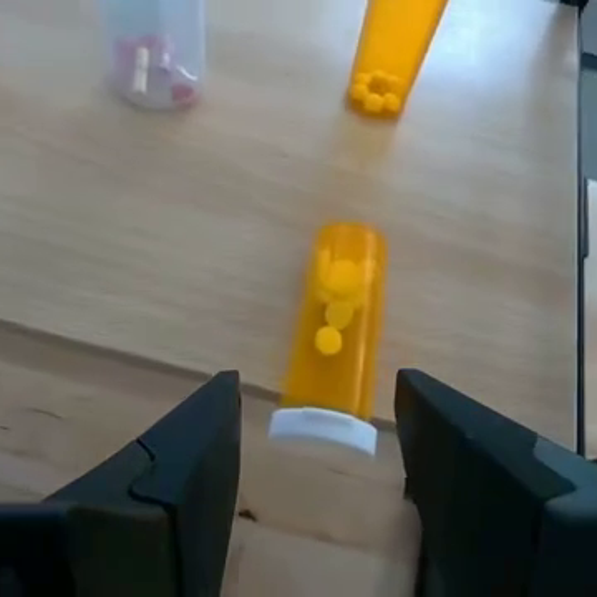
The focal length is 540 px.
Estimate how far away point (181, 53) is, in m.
0.174
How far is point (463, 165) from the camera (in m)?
0.189
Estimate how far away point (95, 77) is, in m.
0.199
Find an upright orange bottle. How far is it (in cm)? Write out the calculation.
Pixel: (397, 55)
Edge pixels: (358, 46), (424, 62)
Apparent size = sqrt((424 - 358)^2 + (62 - 46)^2) = 68 px
True size ≈ 2.2 cm
Depth = focal length * true size / apparent size = 540 * 2.2 / 68 = 17.5 cm
